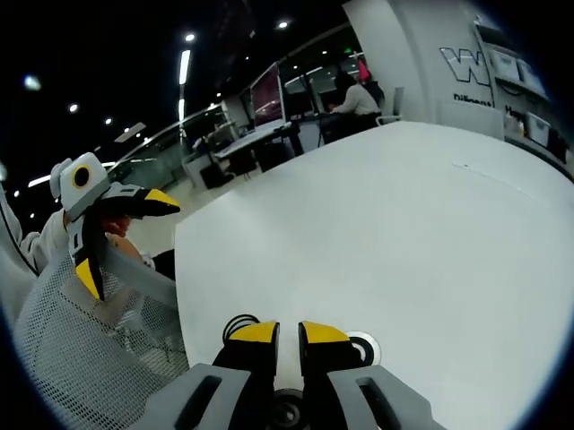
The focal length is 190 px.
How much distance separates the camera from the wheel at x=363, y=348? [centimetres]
10.2 cm.
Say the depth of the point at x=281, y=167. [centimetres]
56.4 cm.
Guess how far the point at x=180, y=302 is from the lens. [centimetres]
21.7 cm.
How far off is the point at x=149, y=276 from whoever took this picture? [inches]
9.2 in.
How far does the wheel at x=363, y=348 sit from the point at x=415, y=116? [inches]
92.7 in.
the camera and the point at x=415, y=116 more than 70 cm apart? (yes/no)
Yes.
